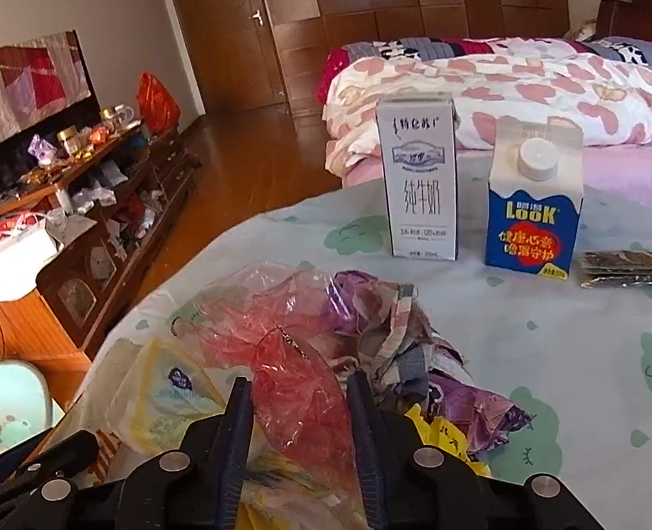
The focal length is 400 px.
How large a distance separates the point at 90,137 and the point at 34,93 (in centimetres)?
35.0

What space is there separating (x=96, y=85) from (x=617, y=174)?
8.648 feet

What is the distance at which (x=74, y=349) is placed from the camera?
104.4cm

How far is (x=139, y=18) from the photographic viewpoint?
2.559 meters

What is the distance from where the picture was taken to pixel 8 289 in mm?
858

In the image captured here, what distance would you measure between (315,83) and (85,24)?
6.379 feet

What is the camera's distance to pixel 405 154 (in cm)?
27.7

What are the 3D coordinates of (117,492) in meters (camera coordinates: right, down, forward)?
(-0.043, 0.047, 0.064)

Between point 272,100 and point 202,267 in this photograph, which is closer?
point 202,267

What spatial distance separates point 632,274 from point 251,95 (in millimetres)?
3937

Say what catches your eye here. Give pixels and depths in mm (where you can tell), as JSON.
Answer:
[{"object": "desk", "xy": [622, 444]}, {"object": "blue carton", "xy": [532, 205], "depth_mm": 259}]

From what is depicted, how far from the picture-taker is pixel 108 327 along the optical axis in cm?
122.0

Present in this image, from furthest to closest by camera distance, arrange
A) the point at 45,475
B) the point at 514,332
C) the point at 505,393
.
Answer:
the point at 514,332
the point at 505,393
the point at 45,475

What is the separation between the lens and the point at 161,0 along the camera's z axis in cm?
294.0

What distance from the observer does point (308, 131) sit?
2.825 m

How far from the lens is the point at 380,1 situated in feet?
8.801

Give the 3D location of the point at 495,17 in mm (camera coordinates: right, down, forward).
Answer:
(1486, -2128, 2698)

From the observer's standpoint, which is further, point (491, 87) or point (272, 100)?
point (272, 100)
